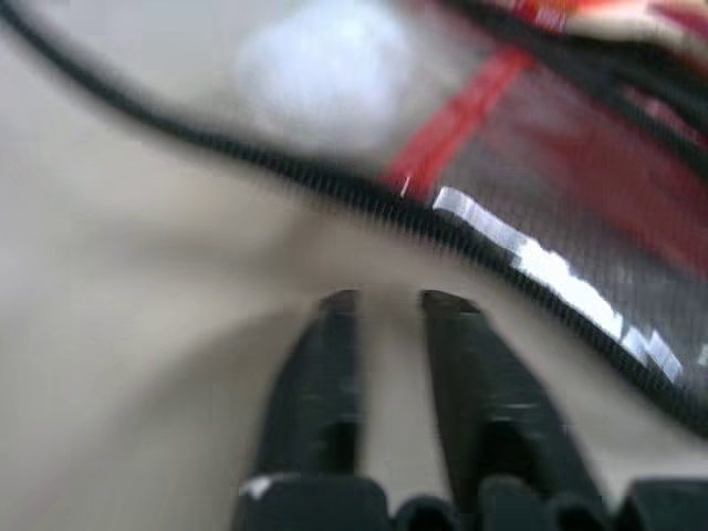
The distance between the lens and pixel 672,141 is 14.9 centimetres.
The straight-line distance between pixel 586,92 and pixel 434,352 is 13.0 centimetres.
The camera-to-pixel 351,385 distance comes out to 6.7 centimetres.
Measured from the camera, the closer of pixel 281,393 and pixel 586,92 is pixel 281,393.
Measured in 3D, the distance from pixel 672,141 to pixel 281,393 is 15.9 centimetres.
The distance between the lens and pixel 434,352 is 8.4 centimetres.
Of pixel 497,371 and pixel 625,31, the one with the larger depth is pixel 625,31.
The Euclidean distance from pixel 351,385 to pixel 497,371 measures 2.4 centimetres.
